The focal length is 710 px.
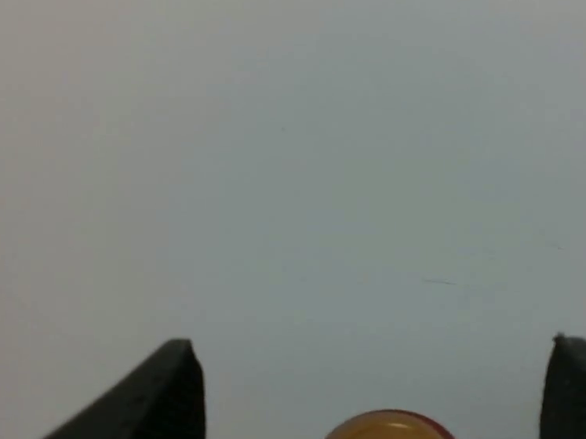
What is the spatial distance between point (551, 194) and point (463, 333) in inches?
3.21

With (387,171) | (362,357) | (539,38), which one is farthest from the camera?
(362,357)

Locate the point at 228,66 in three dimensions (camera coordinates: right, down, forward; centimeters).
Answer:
(-2.7, -6.4, 29.9)

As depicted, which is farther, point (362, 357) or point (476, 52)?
point (362, 357)

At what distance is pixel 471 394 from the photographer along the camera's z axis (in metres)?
0.342

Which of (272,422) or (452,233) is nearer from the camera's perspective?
(452,233)

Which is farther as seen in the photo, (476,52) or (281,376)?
(281,376)

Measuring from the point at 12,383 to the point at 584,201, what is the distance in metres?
0.331

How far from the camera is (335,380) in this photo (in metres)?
0.362

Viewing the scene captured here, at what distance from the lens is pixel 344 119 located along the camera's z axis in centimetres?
29.5

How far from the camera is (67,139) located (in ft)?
1.109

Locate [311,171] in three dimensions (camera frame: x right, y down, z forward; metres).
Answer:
(0.008, -0.021, 0.311)

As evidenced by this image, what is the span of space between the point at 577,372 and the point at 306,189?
0.223 meters

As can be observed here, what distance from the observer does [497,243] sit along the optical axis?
30.2 centimetres

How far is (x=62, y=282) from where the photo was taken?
1.248ft

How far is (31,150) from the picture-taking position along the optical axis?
346 mm

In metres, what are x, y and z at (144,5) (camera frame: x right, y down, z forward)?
(-0.060, -0.088, 0.296)

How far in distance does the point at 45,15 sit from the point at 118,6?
1.35 inches

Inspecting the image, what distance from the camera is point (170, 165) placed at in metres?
0.329

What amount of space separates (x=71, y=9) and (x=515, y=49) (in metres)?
0.183

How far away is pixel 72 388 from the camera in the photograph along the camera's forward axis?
416mm

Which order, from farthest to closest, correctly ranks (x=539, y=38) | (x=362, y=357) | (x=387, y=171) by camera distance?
(x=362, y=357)
(x=387, y=171)
(x=539, y=38)

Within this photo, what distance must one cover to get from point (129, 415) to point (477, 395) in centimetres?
28.2
